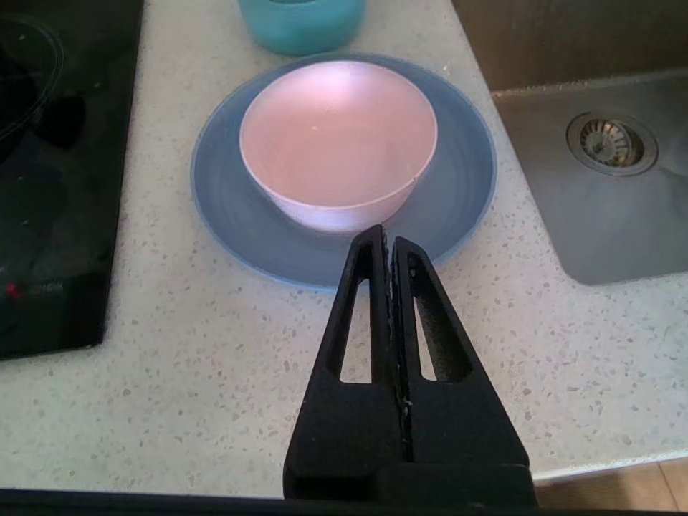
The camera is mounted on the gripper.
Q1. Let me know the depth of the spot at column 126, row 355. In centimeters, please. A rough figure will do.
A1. Approximately 27 centimeters.

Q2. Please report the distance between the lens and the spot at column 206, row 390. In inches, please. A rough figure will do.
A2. Approximately 10 inches.

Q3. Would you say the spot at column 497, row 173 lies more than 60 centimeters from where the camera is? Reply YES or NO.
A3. NO.

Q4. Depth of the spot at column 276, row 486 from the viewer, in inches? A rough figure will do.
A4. Approximately 9 inches.

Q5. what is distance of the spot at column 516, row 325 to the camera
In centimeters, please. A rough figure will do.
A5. Approximately 27 centimeters.

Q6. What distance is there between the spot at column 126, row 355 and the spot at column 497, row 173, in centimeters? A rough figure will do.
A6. Approximately 27 centimeters.

